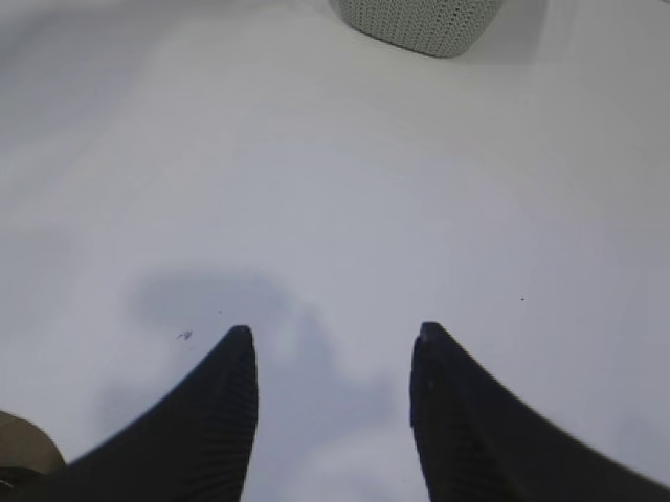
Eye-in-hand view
**Hey, which is nearer the camera, point [600, 474] or point [314, 162]?**
Point [600, 474].

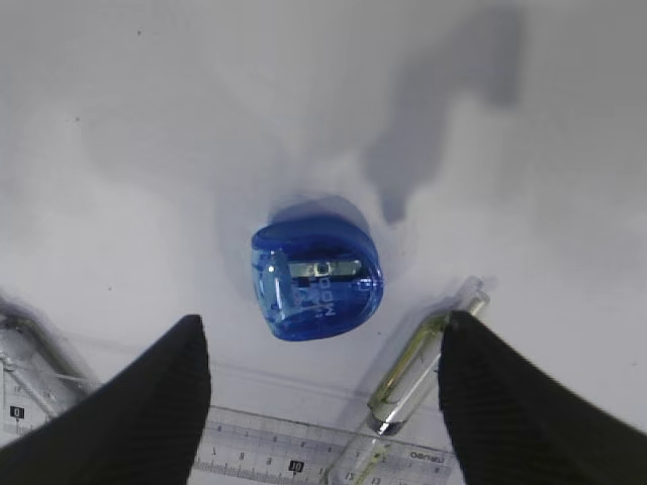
**Hey, which is nearer the camera, point [266, 106] or point [377, 380]?**
Point [266, 106].

